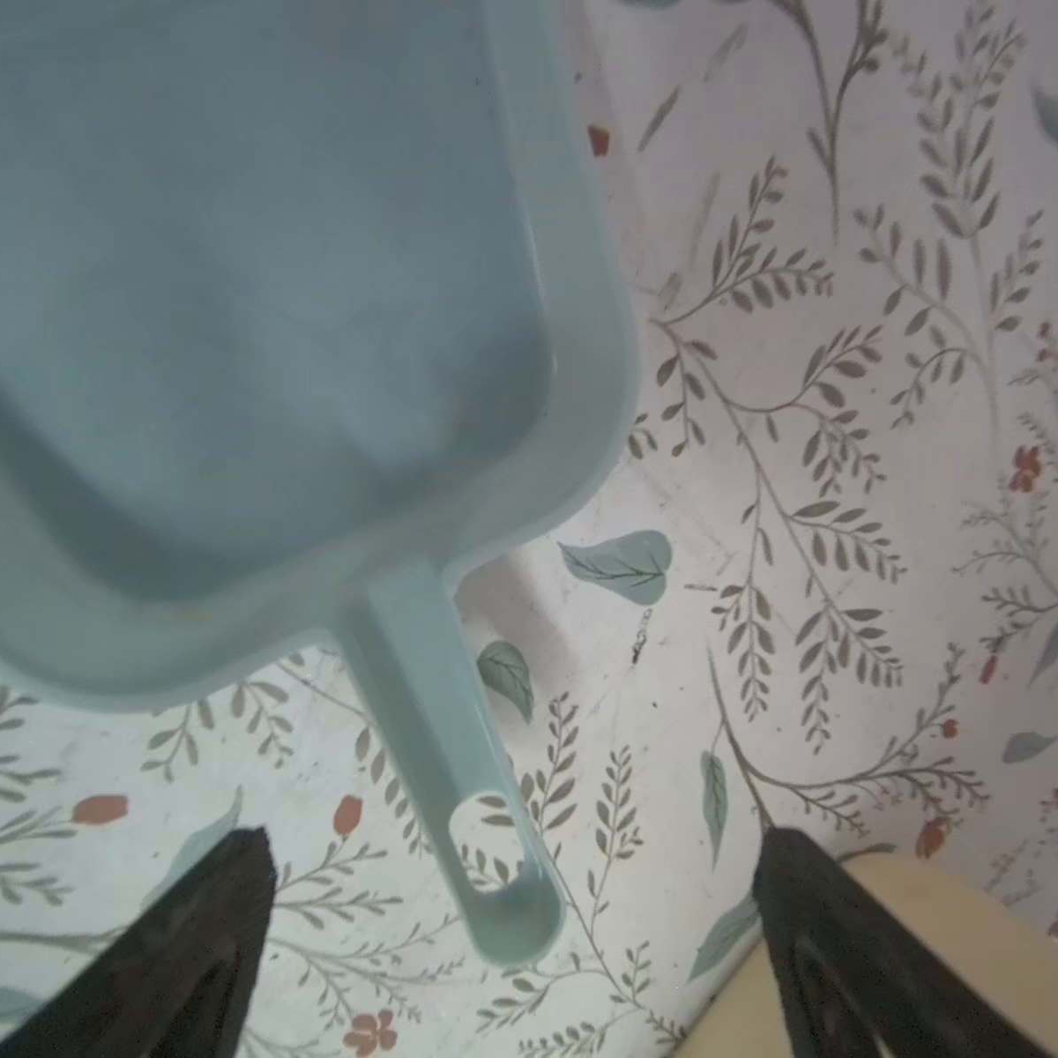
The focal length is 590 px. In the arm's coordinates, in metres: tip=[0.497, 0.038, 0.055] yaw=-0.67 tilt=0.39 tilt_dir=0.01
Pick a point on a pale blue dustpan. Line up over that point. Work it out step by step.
Pale blue dustpan: pixel (158, 320)
Going straight down, the gripper lands at: (442, 703)
Error right in the picture: about -0.050 m
Error up in the picture: about 0.081 m
Picture right, in the arm's axes = (cos(yaw), sin(yaw)) = (cos(-0.67), sin(-0.67)) = (0.784, -0.621)
Picture up, in the arm's axes = (-sin(yaw), cos(yaw)) = (0.621, 0.784)
Move = error right * picture right + error up * picture up = -0.050 * (0.784, -0.621) + 0.081 * (0.621, 0.784) = (0.011, 0.095) m
Goal = tip + move = (0.497, 0.038) + (0.011, 0.095) = (0.508, 0.133) m
Distance to move = sqrt(0.011^2 + 0.095^2) = 0.096 m
Lined up before moving (within 0.02 m)? 0.096 >= 0.02, so no
